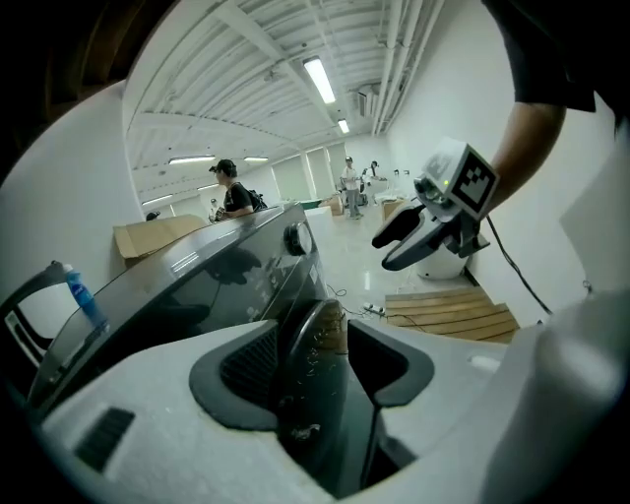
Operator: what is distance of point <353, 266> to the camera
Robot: 2075 millimetres
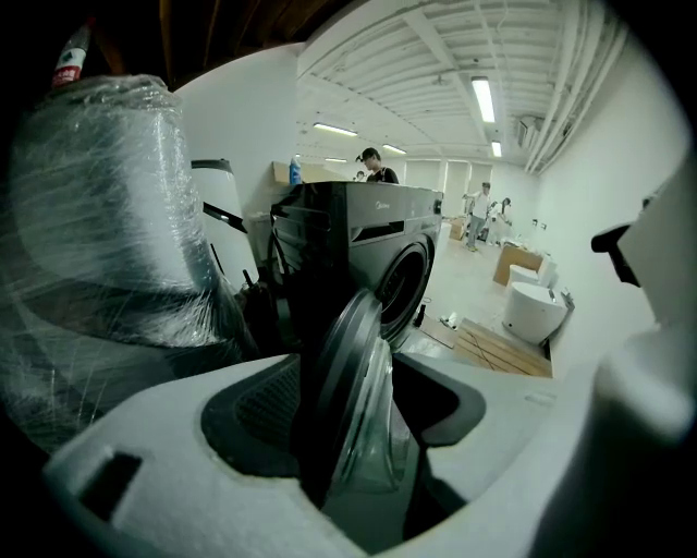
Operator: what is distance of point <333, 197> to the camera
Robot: 316 millimetres
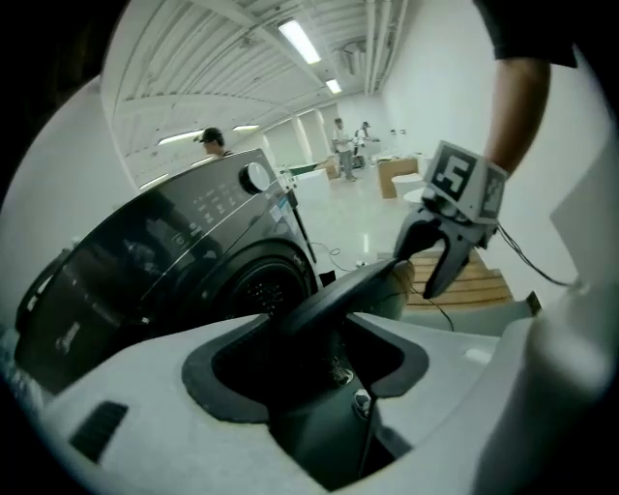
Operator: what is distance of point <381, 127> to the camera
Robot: 3464 millimetres
